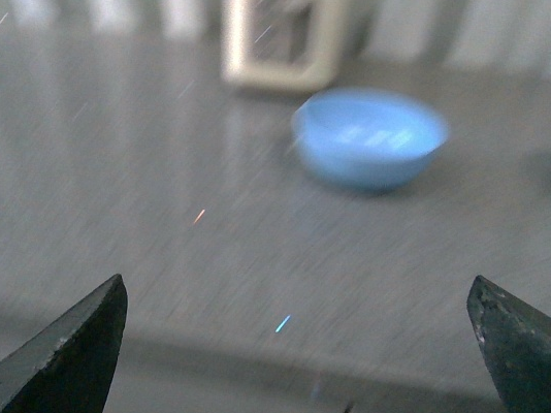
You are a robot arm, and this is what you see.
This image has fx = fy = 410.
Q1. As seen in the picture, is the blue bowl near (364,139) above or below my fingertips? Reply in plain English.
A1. In the picture, the blue bowl near (364,139) is above the fingertips.

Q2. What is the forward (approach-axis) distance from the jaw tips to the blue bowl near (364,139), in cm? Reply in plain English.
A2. Looking down the gripper's axis, the fingertips are behind the blue bowl near (364,139) by 33.8 centimeters.

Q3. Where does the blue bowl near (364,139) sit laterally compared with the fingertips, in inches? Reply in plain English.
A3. To be in line with the blue bowl near (364,139), the fingertips should slide 4.4 inches right.

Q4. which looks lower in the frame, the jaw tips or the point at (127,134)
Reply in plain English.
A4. In the frame, the jaw tips appear lower than the point at (127,134).

